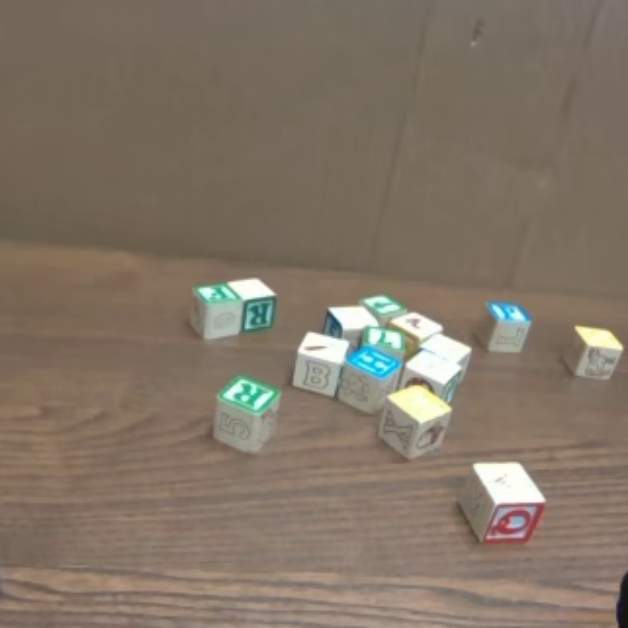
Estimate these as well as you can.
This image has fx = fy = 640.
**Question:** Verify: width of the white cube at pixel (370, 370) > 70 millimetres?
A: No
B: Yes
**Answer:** A: No

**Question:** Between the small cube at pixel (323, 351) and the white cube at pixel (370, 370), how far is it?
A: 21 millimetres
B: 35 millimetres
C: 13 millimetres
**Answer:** B: 35 millimetres

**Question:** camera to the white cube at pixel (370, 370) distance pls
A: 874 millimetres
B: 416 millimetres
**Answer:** B: 416 millimetres

